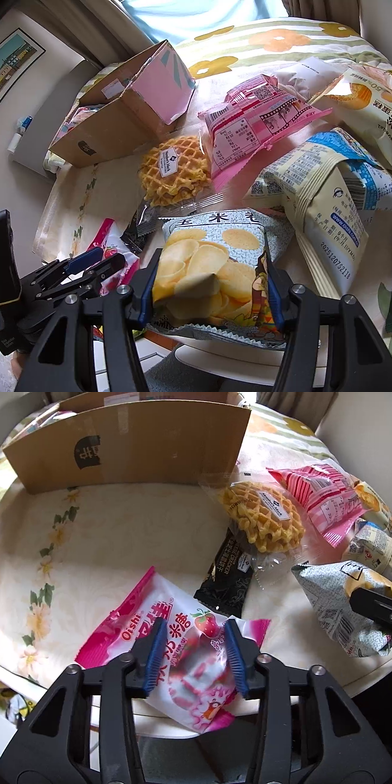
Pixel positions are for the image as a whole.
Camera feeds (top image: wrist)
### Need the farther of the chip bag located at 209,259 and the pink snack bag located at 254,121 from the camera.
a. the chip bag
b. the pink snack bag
b.

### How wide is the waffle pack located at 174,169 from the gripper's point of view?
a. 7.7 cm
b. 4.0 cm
a.

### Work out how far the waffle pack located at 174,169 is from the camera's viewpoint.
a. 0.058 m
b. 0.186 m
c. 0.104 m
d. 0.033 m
b.

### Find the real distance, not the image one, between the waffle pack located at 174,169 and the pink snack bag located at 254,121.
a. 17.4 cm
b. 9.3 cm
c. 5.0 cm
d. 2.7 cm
b.

